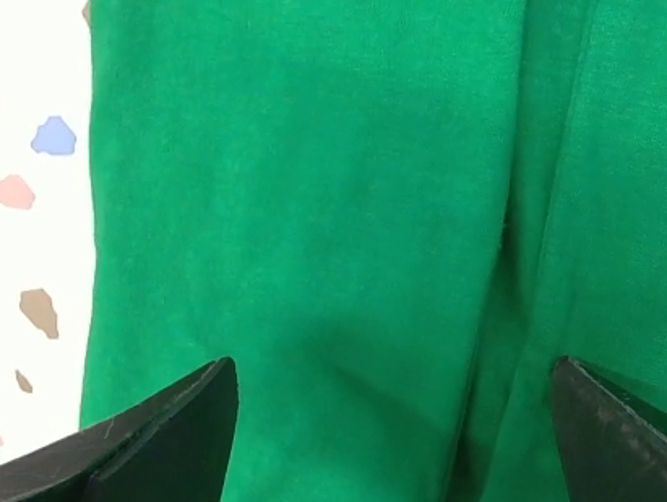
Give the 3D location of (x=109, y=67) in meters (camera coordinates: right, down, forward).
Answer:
(-0.060, -0.049, 0.182)

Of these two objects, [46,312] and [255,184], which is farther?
[46,312]

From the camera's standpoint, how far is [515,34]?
13.5cm

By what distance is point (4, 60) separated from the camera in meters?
0.206

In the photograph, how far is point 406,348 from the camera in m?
0.153

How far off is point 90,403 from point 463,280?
12.7cm

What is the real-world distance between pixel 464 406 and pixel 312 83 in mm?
85

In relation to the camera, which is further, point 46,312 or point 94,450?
point 46,312

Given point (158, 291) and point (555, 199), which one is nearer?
point (555, 199)

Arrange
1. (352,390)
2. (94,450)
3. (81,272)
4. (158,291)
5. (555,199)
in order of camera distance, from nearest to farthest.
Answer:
(94,450) → (555,199) → (352,390) → (158,291) → (81,272)

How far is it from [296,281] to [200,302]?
32mm

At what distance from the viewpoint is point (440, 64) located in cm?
14.2

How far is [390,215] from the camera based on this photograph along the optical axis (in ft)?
0.494

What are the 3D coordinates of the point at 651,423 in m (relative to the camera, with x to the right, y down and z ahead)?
(0.051, 0.027, 0.095)

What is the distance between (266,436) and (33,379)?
0.321ft

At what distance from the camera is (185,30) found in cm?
17.0

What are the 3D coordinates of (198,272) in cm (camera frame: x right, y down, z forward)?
(-3.6, 0.6, 17.7)

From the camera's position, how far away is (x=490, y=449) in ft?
0.488

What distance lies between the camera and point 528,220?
0.139 m

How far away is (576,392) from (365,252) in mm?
59

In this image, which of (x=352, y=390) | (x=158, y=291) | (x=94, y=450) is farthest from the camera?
(x=158, y=291)

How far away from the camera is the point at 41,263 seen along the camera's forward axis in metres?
0.213
